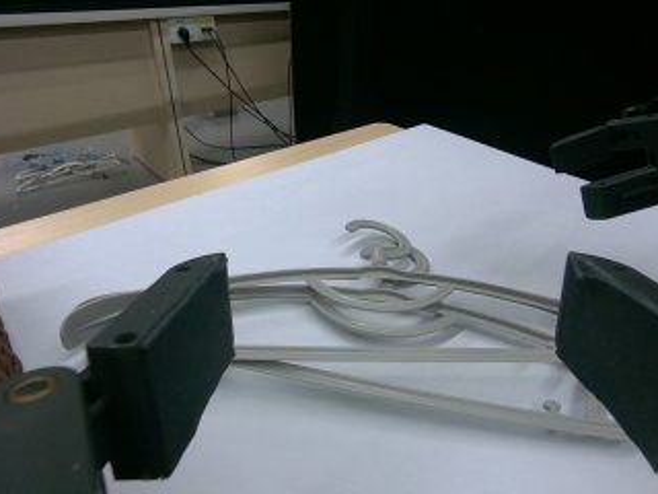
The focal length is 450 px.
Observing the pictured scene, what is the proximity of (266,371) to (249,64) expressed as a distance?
5.565 feet

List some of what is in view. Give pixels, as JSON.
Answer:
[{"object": "stacked hangers", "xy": [387, 309]}]

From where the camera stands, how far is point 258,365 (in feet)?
0.952

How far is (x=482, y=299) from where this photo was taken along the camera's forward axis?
36.8cm

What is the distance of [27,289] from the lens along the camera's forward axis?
377mm

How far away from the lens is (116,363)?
67 mm

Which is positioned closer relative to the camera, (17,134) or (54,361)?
(54,361)

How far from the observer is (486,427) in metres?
0.268

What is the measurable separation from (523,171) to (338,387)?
436mm

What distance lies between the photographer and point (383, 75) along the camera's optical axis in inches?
53.24

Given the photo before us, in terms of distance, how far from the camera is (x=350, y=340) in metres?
0.330

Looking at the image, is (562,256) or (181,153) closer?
(562,256)

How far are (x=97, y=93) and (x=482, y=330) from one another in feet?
5.204

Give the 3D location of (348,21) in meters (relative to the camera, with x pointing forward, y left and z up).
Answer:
(1.338, -0.061, 0.679)

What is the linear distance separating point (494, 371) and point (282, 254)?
0.212 metres

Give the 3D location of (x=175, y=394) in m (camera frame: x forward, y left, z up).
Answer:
(0.075, 0.025, -0.024)

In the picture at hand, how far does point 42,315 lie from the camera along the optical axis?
1.152ft

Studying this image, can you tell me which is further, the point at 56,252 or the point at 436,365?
the point at 56,252
